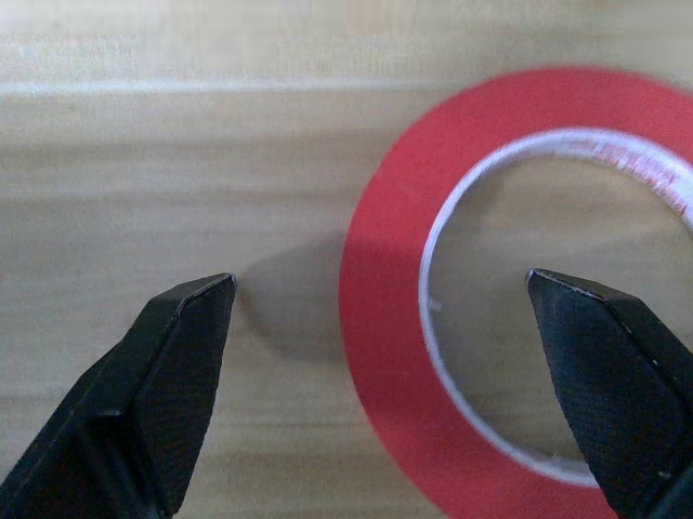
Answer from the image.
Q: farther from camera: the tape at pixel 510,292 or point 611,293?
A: The tape at pixel 510,292
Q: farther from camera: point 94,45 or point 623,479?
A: Point 94,45
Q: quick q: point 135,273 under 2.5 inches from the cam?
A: No
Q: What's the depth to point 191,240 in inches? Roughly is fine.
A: Roughly 4 inches
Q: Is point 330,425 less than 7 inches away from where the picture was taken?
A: Yes
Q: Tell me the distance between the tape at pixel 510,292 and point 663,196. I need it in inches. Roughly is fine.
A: Roughly 2 inches
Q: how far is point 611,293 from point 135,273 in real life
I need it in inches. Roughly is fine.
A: Roughly 4 inches
